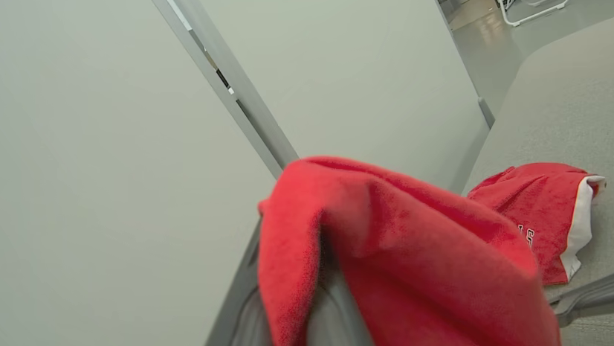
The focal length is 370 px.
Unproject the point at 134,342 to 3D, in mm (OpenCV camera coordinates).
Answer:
(-239, 236, 472)

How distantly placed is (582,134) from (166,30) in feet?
2.339

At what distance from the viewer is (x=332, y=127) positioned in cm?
82.4

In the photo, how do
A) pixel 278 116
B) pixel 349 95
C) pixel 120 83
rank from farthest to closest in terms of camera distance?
pixel 349 95, pixel 278 116, pixel 120 83

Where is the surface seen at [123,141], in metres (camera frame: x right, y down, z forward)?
(-0.269, -0.048, 0.515)

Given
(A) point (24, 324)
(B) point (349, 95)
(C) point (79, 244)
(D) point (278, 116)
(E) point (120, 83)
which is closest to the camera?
(A) point (24, 324)

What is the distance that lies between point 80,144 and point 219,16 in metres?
0.349

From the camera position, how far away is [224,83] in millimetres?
670

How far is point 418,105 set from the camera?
107.7 centimetres

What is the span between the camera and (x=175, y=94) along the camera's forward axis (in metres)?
0.590

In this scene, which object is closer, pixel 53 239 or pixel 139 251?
pixel 53 239

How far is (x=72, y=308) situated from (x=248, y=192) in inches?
12.93

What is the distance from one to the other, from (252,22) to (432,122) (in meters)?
0.636

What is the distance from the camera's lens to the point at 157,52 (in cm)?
57.9

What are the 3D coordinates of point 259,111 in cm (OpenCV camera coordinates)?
(-9.2, -11.8, 70.3)

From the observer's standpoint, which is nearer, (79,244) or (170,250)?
(79,244)

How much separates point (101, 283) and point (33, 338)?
0.097m

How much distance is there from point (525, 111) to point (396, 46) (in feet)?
1.285

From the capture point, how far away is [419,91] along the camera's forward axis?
1.095 m

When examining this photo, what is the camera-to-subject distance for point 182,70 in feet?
1.992

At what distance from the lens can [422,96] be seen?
43.40 inches

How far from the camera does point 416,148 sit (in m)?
1.035

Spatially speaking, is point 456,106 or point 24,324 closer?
point 24,324
